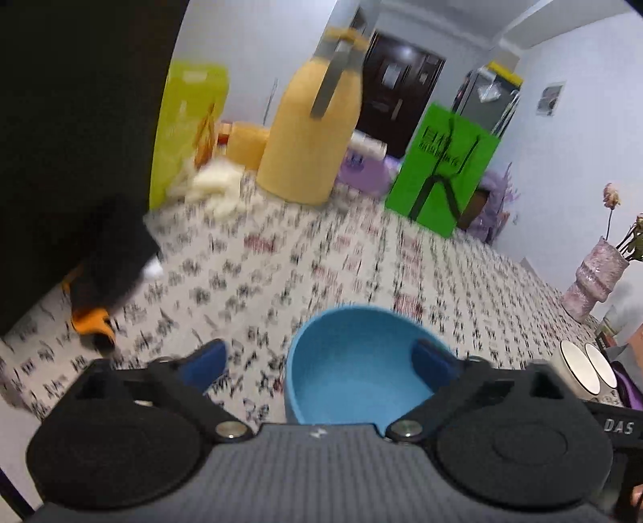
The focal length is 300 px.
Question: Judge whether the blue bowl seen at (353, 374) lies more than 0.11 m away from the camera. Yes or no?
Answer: Yes.

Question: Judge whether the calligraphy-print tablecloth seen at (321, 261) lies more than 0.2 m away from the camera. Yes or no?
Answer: Yes.

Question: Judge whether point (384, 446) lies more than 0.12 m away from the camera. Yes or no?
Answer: No.

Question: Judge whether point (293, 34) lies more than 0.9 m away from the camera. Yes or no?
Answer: Yes.

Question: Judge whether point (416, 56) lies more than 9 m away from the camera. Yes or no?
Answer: No.

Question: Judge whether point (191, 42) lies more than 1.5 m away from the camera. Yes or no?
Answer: Yes.

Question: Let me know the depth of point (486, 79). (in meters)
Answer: 2.32 m.

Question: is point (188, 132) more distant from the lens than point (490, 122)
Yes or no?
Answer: No.

